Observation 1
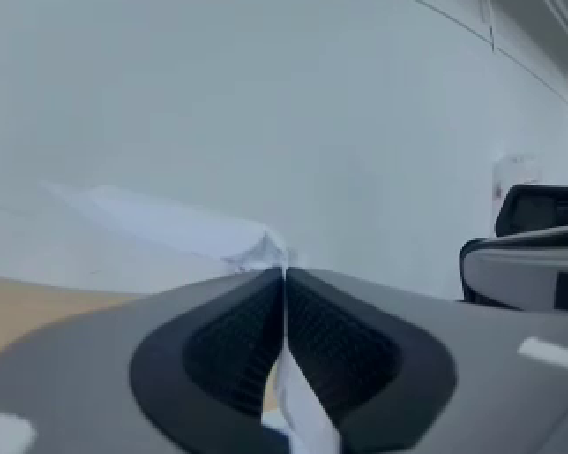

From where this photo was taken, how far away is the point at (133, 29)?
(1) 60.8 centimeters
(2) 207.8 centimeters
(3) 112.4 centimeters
(1) 60.8 centimeters

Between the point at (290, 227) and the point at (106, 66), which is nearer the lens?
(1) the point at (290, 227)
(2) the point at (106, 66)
(2) the point at (106, 66)

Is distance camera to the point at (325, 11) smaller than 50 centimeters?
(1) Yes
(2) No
(2) No

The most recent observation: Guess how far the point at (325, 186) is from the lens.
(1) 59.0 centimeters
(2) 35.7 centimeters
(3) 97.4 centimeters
(3) 97.4 centimeters

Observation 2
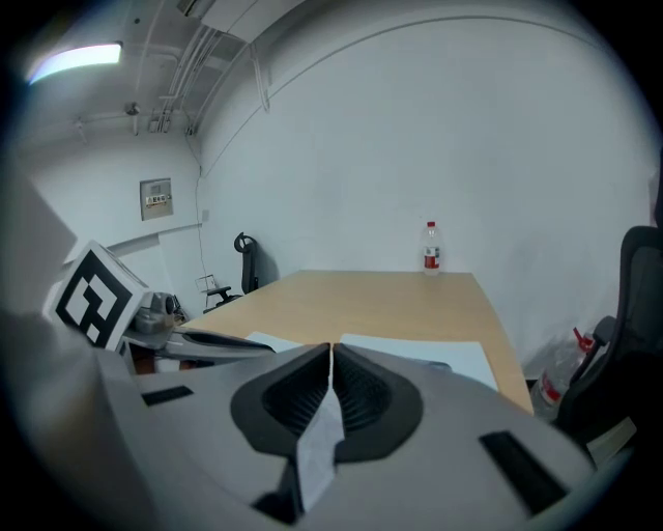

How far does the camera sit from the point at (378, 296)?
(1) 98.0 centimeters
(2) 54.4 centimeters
(2) 54.4 centimeters

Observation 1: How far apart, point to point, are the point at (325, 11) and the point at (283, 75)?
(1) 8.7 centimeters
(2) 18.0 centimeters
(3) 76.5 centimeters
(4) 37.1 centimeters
(4) 37.1 centimeters

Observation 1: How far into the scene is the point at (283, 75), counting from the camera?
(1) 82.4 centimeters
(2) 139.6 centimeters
(1) 82.4 centimeters

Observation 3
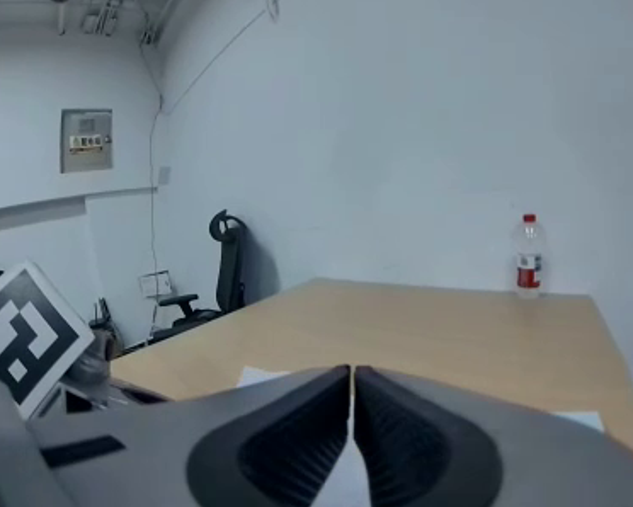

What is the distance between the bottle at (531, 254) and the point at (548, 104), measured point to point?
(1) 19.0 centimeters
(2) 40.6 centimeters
(2) 40.6 centimeters

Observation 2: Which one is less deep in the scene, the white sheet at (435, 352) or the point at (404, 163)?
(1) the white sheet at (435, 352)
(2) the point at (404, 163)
(1) the white sheet at (435, 352)

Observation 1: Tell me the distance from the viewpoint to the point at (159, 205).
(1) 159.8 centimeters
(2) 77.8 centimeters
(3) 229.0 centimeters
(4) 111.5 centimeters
(2) 77.8 centimeters

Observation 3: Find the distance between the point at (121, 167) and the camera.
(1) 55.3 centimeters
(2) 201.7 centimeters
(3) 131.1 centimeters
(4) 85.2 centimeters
(2) 201.7 centimeters

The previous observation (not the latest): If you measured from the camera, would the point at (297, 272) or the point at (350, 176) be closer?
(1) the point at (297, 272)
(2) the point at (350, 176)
(2) the point at (350, 176)

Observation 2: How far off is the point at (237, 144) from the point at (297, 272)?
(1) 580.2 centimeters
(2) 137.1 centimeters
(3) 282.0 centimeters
(2) 137.1 centimeters

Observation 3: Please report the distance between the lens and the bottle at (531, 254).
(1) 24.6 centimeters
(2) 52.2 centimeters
(2) 52.2 centimeters

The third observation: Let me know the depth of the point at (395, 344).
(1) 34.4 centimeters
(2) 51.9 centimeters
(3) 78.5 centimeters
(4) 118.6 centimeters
(2) 51.9 centimeters

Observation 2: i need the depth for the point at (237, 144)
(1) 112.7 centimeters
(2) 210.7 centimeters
(1) 112.7 centimeters

